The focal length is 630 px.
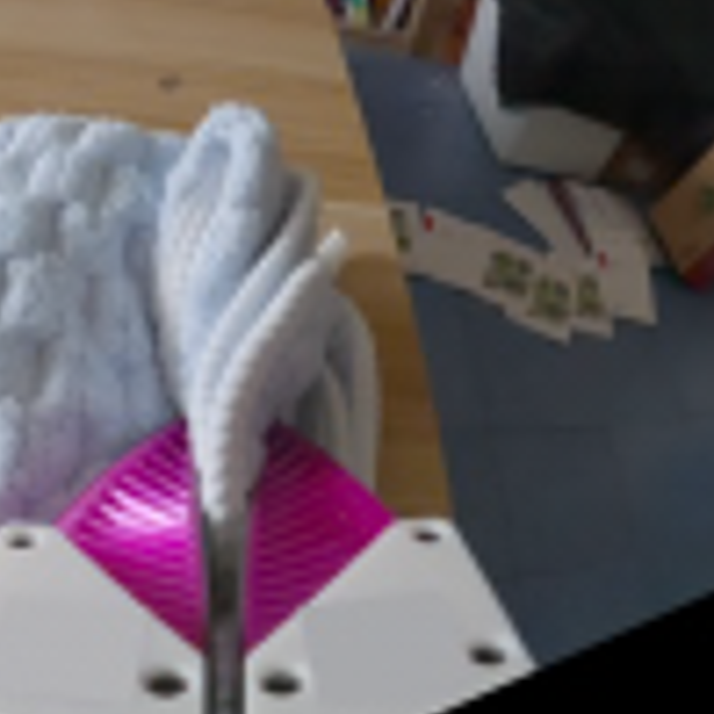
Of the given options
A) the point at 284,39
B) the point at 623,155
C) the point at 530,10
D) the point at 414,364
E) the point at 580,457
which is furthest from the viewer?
the point at 623,155

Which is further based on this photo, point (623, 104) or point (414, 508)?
point (623, 104)

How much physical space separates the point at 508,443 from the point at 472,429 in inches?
3.24

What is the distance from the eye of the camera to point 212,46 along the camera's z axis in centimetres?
41.8

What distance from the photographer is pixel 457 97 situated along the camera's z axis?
6.668 ft

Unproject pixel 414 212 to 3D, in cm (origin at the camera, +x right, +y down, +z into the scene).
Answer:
(15.1, -35.5, 156.7)

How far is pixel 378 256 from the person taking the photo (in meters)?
0.330

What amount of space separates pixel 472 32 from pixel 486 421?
1.438 meters

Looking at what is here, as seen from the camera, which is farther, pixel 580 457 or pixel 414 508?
pixel 580 457

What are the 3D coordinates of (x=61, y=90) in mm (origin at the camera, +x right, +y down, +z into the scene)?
(-185, -164, 339)

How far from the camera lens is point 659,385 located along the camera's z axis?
1445 millimetres

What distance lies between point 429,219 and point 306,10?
108.9 cm

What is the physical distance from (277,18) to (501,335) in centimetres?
103.0

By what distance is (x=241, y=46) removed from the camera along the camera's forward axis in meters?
0.428

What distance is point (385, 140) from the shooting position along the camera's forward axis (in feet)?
5.713

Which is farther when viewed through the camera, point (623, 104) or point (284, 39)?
point (623, 104)

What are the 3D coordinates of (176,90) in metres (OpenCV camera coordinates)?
(-0.116, -0.173, 0.373)

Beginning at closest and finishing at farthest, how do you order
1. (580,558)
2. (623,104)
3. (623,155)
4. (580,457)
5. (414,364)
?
1. (414,364)
2. (580,558)
3. (580,457)
4. (623,104)
5. (623,155)

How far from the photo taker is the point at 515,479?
1190 millimetres

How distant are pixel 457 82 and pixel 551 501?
1541mm

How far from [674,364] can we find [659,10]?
1014mm

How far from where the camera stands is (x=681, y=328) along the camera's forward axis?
5.260ft

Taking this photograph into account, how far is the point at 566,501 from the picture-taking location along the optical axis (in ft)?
3.897
